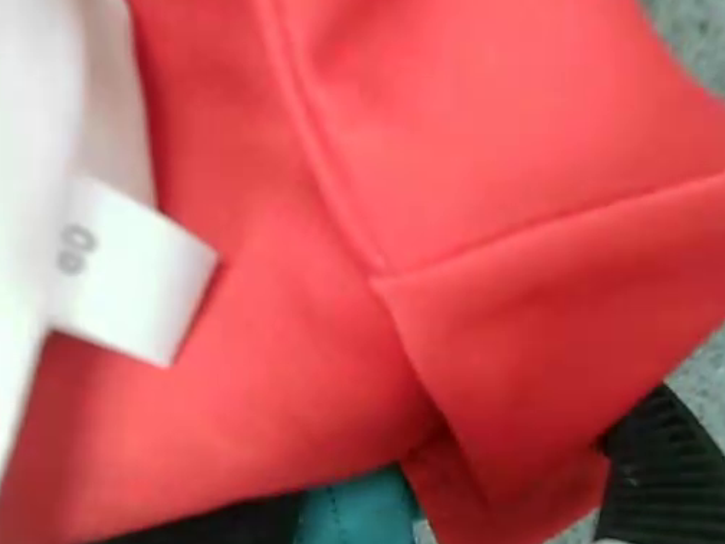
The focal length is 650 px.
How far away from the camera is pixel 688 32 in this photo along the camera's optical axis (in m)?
0.117

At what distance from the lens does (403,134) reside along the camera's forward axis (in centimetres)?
7.3

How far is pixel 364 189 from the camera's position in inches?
2.86

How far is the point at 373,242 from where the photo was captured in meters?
0.073

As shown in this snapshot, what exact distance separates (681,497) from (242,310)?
61 mm

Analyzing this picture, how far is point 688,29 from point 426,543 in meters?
0.112

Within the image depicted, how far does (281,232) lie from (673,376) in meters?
0.095

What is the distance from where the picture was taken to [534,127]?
7.1cm

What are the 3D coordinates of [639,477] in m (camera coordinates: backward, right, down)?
(-0.088, 0.037, 0.027)

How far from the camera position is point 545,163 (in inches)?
2.81

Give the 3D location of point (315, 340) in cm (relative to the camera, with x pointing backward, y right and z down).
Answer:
(-7.6, -0.5, 0.8)

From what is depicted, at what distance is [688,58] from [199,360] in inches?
3.97

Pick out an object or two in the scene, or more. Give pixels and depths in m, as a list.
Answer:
- red shirt (466, 144): 0.072 m

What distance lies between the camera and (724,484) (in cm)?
8.6

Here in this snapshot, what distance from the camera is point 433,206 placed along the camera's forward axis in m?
0.072
